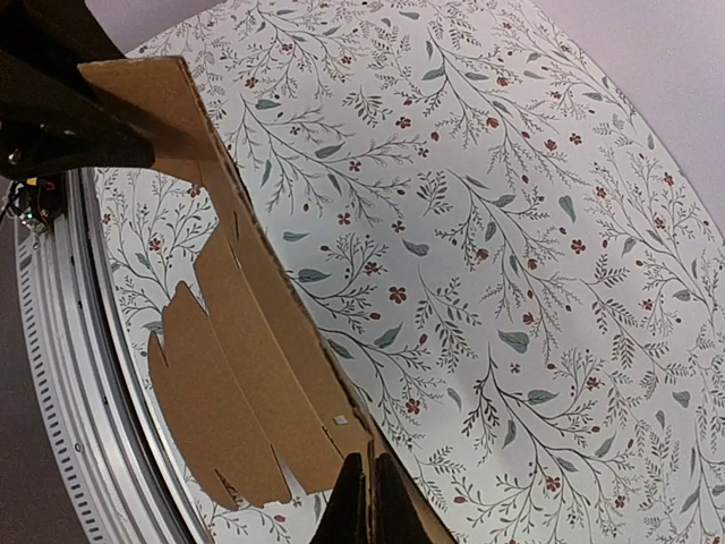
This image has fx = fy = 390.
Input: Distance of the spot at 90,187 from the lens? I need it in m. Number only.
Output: 0.421
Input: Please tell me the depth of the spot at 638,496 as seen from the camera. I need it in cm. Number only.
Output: 28.8
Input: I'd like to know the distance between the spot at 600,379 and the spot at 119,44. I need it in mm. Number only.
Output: 849
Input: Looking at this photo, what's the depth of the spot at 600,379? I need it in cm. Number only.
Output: 32.8
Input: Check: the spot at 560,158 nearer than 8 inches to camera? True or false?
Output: false
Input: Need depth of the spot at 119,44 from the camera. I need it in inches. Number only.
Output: 19.7
